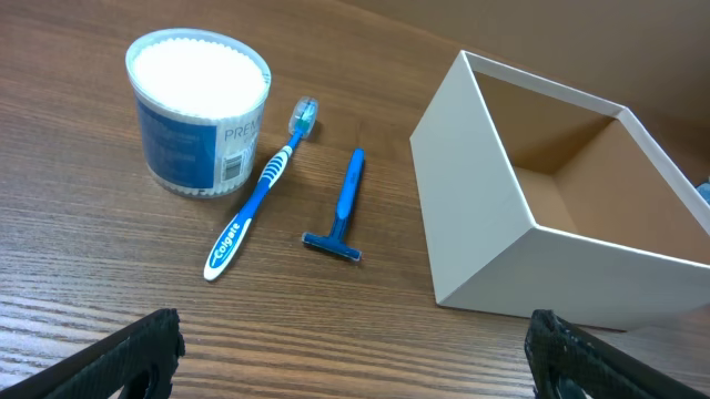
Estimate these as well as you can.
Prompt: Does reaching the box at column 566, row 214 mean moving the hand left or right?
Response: Right

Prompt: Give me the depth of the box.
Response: Approx. 37.9 cm

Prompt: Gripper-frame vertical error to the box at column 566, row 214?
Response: 10.8 cm down

